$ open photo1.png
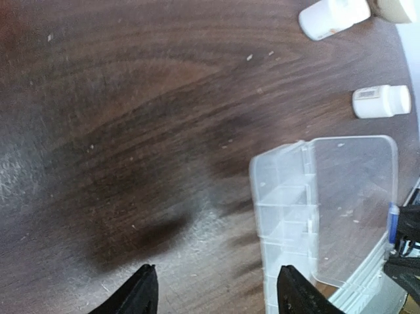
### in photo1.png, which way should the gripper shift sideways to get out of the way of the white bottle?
Left.

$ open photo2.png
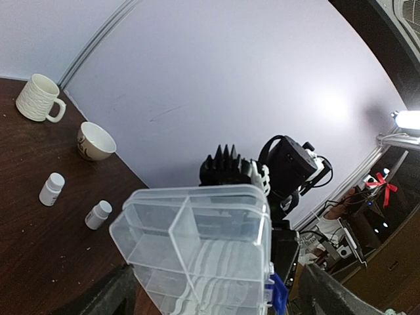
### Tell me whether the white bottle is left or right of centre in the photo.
Left.

